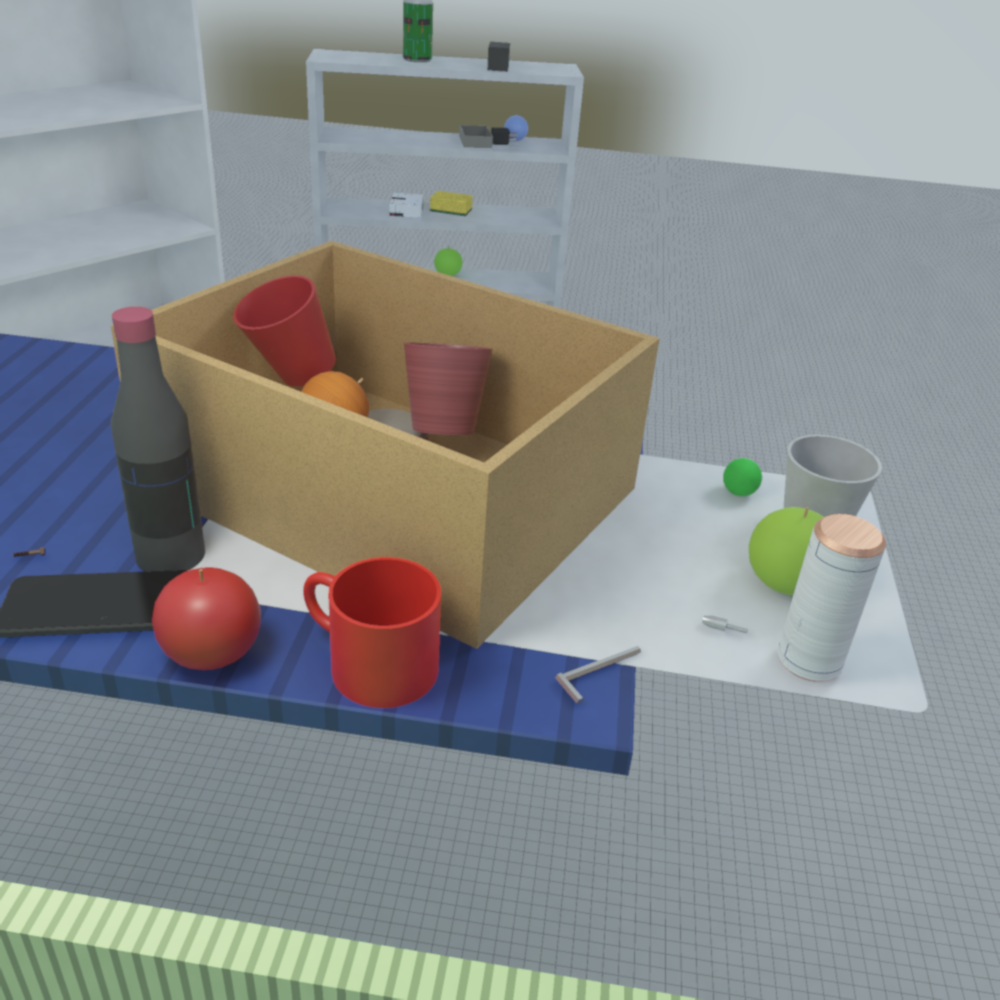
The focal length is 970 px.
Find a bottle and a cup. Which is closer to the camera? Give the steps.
Bottle: pixel (154, 452), depth ≈ 77.7 cm
Cup: pixel (445, 386), depth ≈ 94.5 cm
Compare the depths: 77.7 < 94.5
Closer: bottle
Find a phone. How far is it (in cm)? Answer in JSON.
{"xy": [82, 603], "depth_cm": 79.6}
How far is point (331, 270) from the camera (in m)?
1.080
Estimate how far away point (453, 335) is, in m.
1.033
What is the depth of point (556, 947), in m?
1.352
